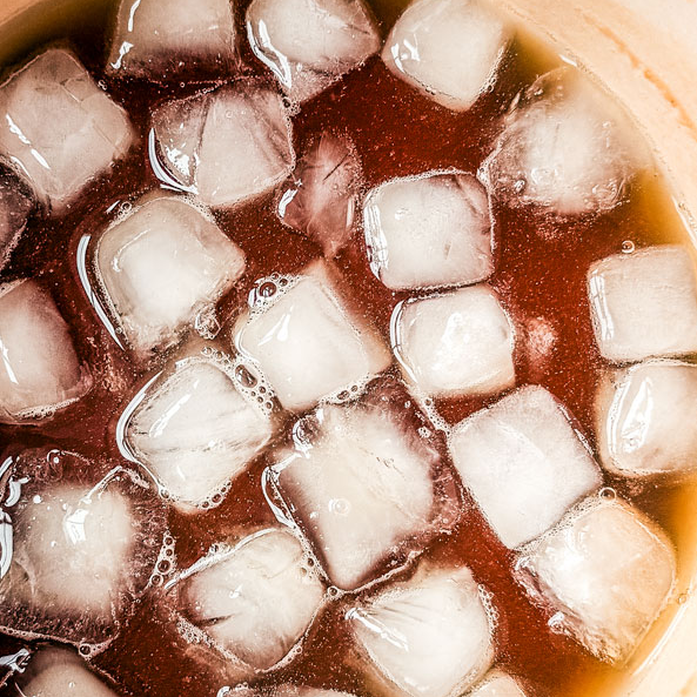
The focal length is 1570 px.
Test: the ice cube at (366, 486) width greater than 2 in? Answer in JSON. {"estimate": false}
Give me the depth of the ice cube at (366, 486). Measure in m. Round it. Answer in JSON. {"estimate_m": 0.27}
